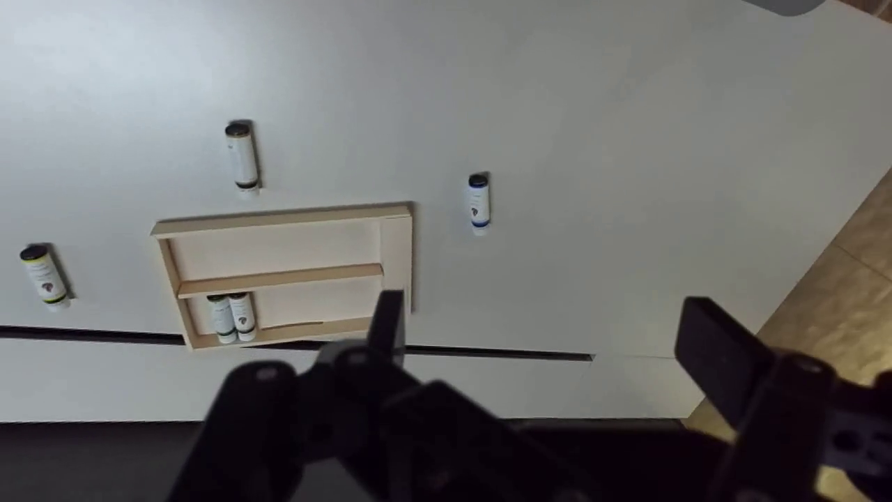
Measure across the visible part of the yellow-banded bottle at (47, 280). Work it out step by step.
Real size ≈ 8.2 cm
Edge pixels: (30, 245), (62, 309)
Apparent size = √((62 - 30)² + (309 - 245)²) = 72 px
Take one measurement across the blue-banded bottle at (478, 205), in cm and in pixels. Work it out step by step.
Real size ≈ 8.4 cm
Edge pixels: (477, 173), (480, 235)
Apparent size = √((480 - 477)² + (235 - 173)²) = 62 px
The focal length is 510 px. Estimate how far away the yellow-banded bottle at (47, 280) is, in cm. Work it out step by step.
Distance = focal length × real size / apparent size = 510 × 8.2 / 72 = 58.1 cm
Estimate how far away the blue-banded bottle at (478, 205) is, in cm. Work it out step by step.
Distance = focal length × real size / apparent size = 510 × 8.4 / 62 = 69.1 cm
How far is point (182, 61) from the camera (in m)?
0.48
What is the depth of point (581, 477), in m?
0.07
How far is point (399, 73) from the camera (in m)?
0.54
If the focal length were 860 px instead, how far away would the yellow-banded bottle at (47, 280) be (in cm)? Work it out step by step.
Distance = focal length × real size / apparent size = 860 × 8.2 / 72 = 97.9 cm
